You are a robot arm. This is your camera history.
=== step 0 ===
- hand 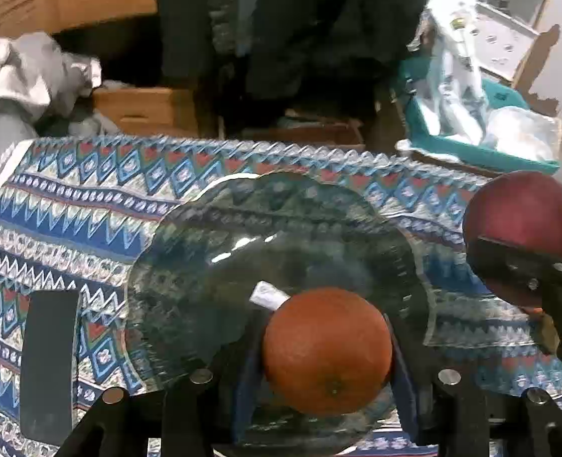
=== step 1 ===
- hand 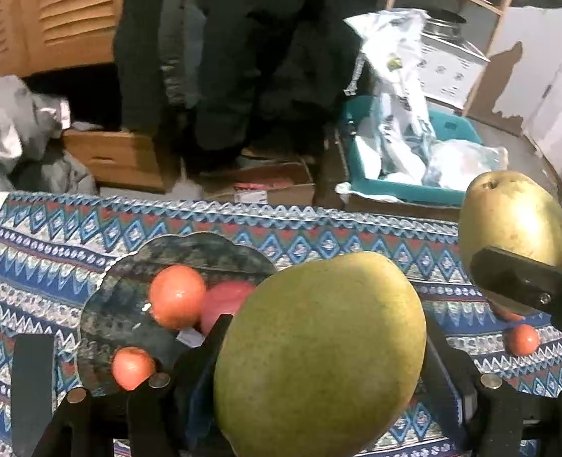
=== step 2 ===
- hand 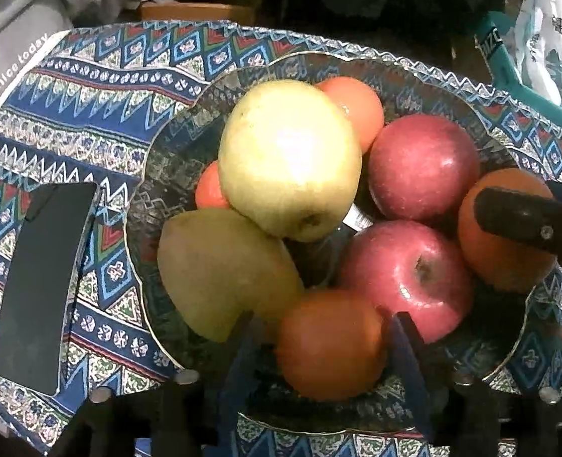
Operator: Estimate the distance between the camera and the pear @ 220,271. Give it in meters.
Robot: 0.123 m
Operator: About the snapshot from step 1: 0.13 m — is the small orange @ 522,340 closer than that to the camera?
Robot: Nope
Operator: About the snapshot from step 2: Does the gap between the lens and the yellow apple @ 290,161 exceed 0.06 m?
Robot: Yep
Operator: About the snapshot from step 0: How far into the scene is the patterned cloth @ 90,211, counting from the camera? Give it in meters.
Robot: 0.305 m
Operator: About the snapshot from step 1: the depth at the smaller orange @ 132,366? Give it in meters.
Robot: 0.250 m
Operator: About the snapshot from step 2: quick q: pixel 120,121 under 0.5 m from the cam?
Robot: Yep
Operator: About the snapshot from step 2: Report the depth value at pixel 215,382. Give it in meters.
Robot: 0.070 m
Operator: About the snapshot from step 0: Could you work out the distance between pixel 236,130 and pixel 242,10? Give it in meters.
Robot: 0.419 m
